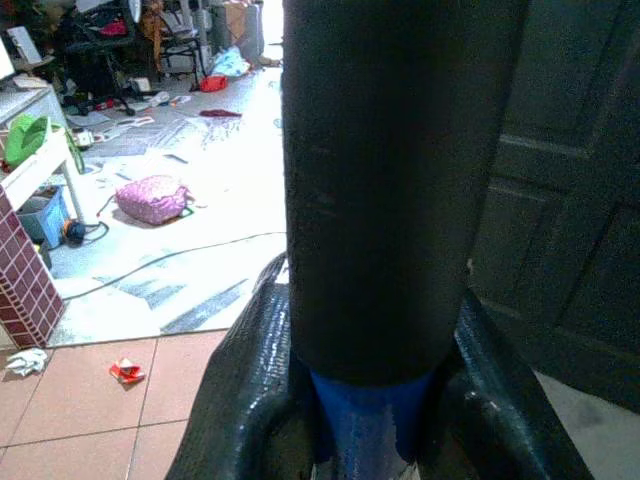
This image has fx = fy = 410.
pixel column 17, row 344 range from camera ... 1126 mm
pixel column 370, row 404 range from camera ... 60 mm
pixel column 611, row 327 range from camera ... 891 mm
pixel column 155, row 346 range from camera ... 1150 mm
